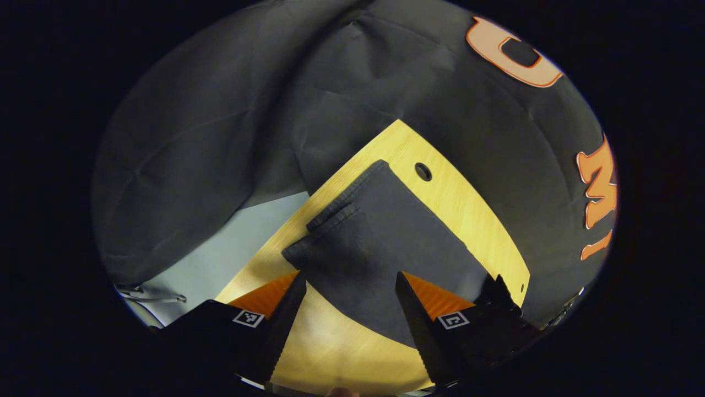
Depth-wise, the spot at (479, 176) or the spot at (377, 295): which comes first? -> Should be the spot at (377, 295).
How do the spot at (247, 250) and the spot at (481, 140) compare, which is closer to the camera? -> The spot at (481, 140), by the look of it.
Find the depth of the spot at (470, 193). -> It's roughly 46.4 cm from the lens.
